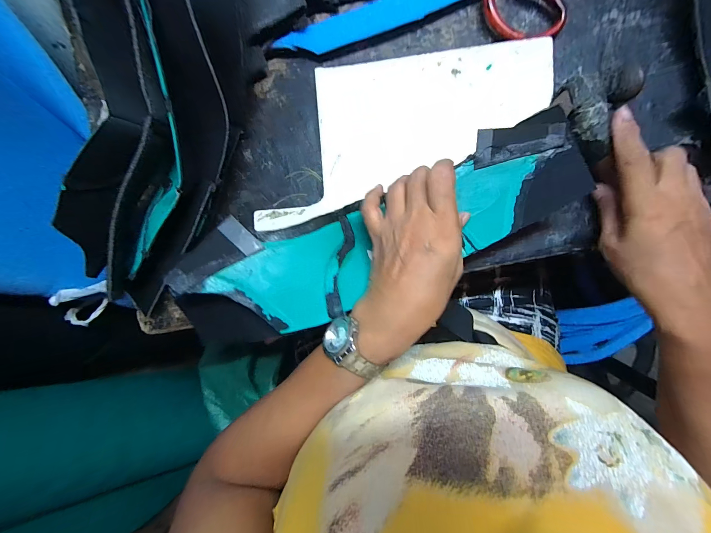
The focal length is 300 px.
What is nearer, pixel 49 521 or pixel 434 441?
pixel 434 441

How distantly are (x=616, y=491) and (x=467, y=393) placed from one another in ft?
0.26

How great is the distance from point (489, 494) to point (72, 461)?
2.444 ft

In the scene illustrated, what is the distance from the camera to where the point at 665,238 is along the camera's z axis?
8.87 inches

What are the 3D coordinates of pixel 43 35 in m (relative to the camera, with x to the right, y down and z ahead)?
(-0.365, -0.271, 0.350)

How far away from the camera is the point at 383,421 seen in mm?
183

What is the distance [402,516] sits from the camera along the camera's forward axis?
15.1cm

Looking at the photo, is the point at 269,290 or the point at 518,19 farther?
the point at 518,19

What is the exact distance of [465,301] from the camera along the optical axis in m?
0.43

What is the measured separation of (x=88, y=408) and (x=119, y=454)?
112mm

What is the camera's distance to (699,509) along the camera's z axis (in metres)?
0.14

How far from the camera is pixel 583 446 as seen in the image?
0.539ft

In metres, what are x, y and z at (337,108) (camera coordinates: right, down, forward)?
(-0.018, -0.160, 0.302)

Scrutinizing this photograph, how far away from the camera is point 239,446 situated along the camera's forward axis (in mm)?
245

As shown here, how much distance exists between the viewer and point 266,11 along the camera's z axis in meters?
0.29

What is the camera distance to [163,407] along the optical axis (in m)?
0.74

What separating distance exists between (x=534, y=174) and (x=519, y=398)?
0.18 meters

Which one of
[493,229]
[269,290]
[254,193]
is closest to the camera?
[269,290]

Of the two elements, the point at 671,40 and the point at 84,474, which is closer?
the point at 671,40

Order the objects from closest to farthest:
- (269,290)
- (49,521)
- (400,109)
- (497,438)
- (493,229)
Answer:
1. (497,438)
2. (269,290)
3. (493,229)
4. (400,109)
5. (49,521)

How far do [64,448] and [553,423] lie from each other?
2.558ft

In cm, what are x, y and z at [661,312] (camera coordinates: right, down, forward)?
(23.9, 3.5, 23.5)

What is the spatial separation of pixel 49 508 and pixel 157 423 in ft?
0.67
